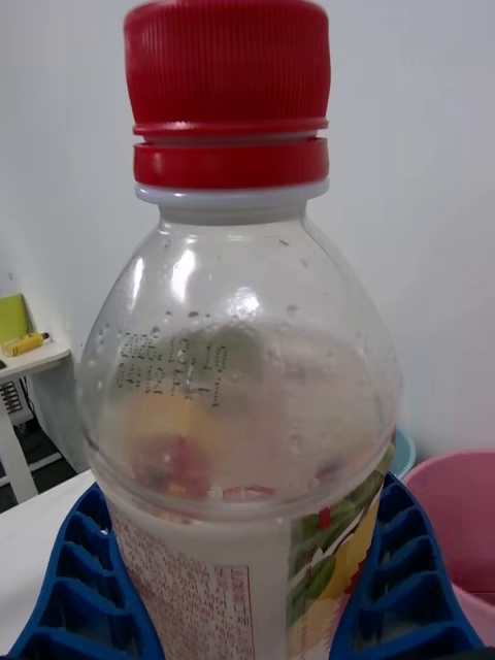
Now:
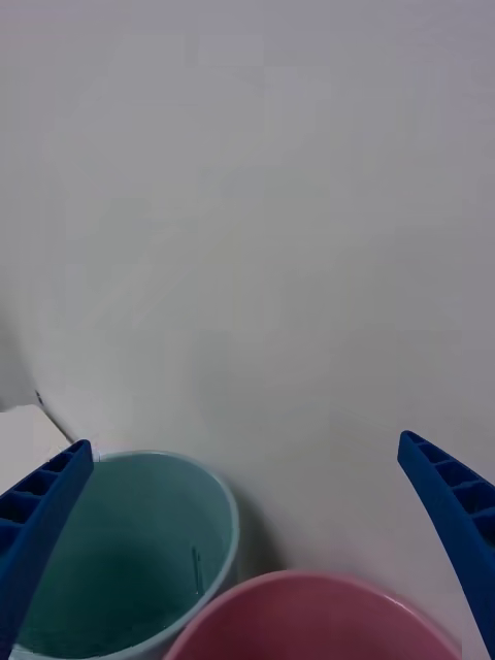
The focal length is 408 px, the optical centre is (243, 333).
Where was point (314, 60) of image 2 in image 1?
[425, 122]
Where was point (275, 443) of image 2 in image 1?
[421, 381]
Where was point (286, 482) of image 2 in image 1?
[433, 410]
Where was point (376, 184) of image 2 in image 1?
[478, 181]
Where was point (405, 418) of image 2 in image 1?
out of view
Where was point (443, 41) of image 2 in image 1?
out of view
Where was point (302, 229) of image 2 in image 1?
[428, 220]
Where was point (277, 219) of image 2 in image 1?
[408, 218]
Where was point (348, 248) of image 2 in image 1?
[463, 223]
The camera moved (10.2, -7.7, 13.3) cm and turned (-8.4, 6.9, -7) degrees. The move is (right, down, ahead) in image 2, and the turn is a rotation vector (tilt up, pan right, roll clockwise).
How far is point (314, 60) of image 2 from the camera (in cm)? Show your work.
Match in image 1: (425, 122)
Lens distortion: small
Corrected for the turn = (425, 122) rotated by (8.4, -6.9, 7) degrees = (410, 76)
Shift in x = 410 − 314 = 96 px
Pixels from centre = 410 − 243 = 167 px
Depth = (focal length × move right − pixels from centre × move ahead) / shift = (408 × 10.2 − 167 × 13.3) / 96 = (4161.6 − 2221.1) / 96 = 1940.5 / 96 = 20.2 cm
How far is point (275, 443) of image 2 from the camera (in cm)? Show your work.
Match in image 1: (421, 381)
Lens distortion: small
Corrected for the turn = (421, 381) rotated by (8.4, -6.9, 7) degrees = (361, 338)
Shift in y = 338 − 443 = -105 px
Pixels from centre = 338 − 333 = 5 px
Depth = (focal length × move down − pixels from centre × move ahead) / shift = (408 × (-7.7) − 5 × 13.3) / (-105) = (-3141.6 − 66.5) / (-105) = -3208.1 / (-105) = 30.6 cm
